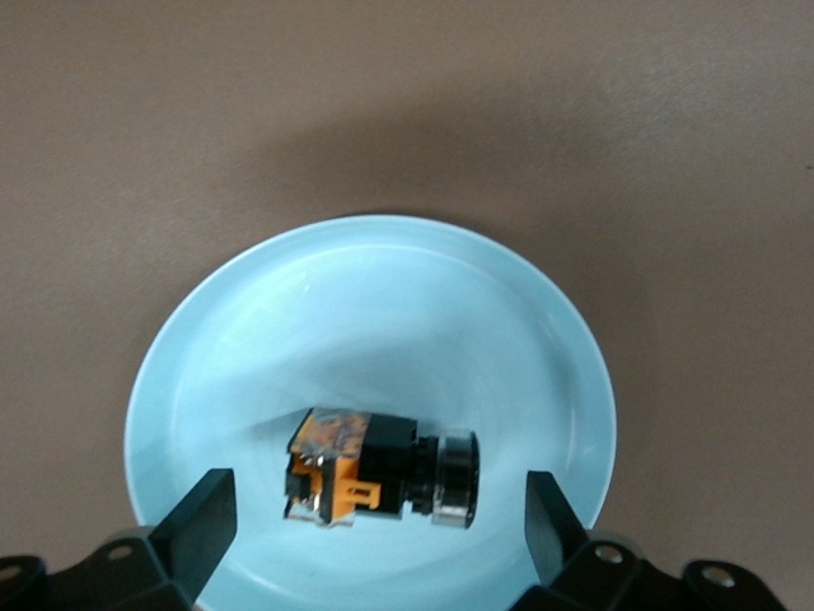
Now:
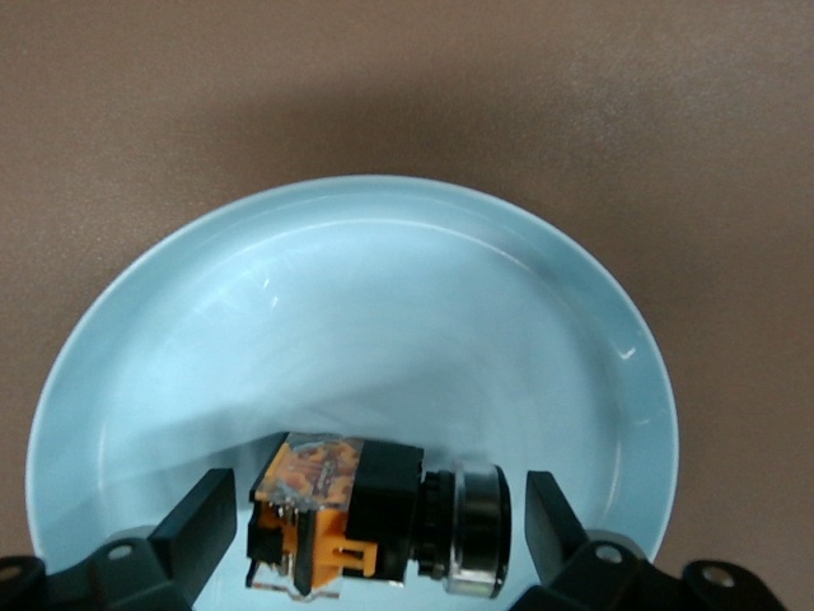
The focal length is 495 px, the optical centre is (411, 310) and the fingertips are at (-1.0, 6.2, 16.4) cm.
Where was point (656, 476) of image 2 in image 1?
[600, 443]
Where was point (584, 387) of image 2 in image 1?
[543, 373]
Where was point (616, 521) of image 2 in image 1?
[572, 478]
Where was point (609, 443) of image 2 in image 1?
[564, 417]
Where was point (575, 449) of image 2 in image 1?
[537, 422]
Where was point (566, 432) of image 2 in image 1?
[530, 408]
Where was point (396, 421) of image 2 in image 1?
[396, 399]
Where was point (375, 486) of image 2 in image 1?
[378, 444]
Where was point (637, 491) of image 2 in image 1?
[587, 455]
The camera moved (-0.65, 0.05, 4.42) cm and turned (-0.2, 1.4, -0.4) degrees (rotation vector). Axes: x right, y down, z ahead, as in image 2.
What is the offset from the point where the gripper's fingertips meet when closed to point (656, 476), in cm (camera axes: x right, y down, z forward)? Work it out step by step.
Match in image 1: (600, 443)
Lens distortion: small
Corrected for the turn = (600, 443) rotated by (0.2, -1.4, 0.4) degrees = (585, 441)
Shift in x = 585 - 656 = -71 px
Pixels from centre = 585 - 411 = 174 px
Depth = (focal length * move right - pixels from centre * move ahead) / shift = (495 * (-0.65) - 174 * 4.42) / (-71) = (-321.75 - 769.08) / (-71) = -1090.83 / (-71) = 15.4 cm
Right of the camera = (x - centre x) * depth / focal length = (656 - 411) * 15.4 / 495 = 7.6 cm
Down from the camera = (y - centre y) * depth / focal length = (476 - 310) * 15.4 / 495 = 5.2 cm
Offset = (right, down, depth) - fingertips = (7.6, 5.2, 15.4) - (-1.0, 6.2, 16.4) = (8.6, -1.0, -1.0) cm
Would the fingertips close on that exact spot? no
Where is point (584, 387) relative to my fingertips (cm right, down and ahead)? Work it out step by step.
Match in image 1: (543, 373)
Lens distortion: small
Corrected for the turn = (543, 373) rotated by (0.2, -1.4, 0.4) degrees = (530, 372)
Shift in x = 530 - 584 = -54 px
Pixels from centre = 530 - 411 = 119 px
Depth = (focal length * move right - pixels from centre * move ahead) / shift = (495 * (-0.65) - 119 * 4.42) / (-54) = (-321.75 - 525.98) / (-54) = -847.73 / (-54) = 15.7 cm
Right of the camera = (x - centre x) * depth / focal length = (584 - 411) * 15.7 / 495 = 5.5 cm
Down from the camera = (y - centre y) * depth / focal length = (387 - 310) * 15.7 / 495 = 2.4 cm
Offset = (right, down, depth) - fingertips = (5.5, 2.4, 15.7) - (-1.0, 6.2, 16.4) = (6.5, -3.8, -0.7) cm
Would the fingertips close on that exact spot? no
